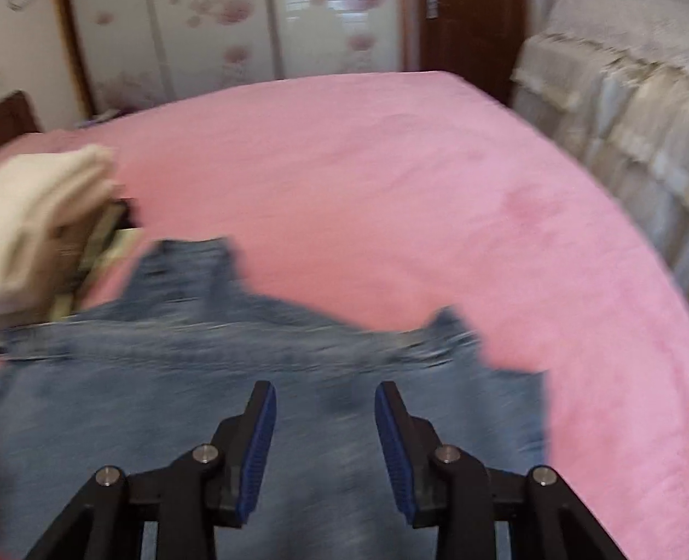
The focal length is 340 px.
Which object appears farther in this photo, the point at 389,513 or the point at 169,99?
the point at 169,99

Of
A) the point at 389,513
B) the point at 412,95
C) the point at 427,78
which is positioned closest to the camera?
the point at 389,513

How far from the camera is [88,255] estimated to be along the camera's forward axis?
1.101ft

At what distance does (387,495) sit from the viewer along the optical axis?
179 mm

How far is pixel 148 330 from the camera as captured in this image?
0.851ft

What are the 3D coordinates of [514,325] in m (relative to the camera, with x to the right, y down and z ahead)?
(0.166, 0.042, 0.293)

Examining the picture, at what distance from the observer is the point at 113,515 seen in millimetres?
46

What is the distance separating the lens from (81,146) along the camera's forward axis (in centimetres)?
91.7

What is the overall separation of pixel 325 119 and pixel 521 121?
508mm

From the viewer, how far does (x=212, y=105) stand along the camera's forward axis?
0.972 metres

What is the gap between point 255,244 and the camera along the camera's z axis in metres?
0.404

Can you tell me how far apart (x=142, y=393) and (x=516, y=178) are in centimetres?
58.9

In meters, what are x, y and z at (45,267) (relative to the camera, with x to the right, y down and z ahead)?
(-0.333, -0.021, 0.263)

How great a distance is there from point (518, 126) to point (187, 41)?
1.854 meters

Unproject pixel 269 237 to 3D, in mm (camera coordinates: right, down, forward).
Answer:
(-94, -53, 412)

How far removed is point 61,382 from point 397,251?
38.2cm

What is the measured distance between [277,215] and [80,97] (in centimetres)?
232.0

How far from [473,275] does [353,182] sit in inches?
9.70

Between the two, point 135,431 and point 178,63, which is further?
point 178,63

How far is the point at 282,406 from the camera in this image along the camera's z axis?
22.5cm

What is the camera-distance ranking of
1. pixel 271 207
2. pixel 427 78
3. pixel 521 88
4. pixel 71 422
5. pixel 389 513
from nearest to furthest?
pixel 389 513
pixel 71 422
pixel 271 207
pixel 427 78
pixel 521 88

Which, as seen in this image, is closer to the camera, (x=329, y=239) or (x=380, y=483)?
(x=380, y=483)

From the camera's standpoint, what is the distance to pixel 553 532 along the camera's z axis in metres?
0.046
